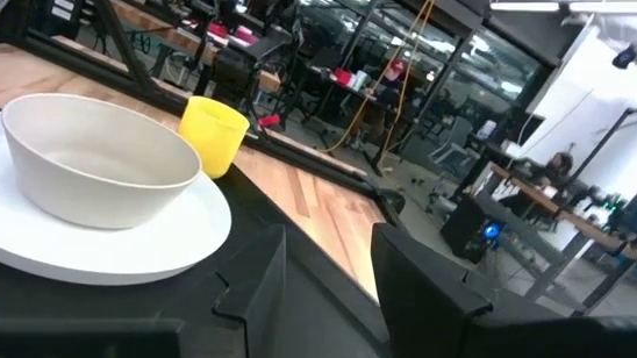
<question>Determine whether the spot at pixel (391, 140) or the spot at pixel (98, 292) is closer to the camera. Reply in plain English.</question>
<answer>The spot at pixel (98, 292), by the look of it.</answer>
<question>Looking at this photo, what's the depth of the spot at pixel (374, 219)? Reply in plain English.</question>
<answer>It's 2.4 feet away.</answer>
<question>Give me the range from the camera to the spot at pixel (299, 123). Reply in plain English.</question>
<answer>About 15.9 feet.</answer>
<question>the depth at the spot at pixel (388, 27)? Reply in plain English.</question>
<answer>Around 15.3 feet.</answer>
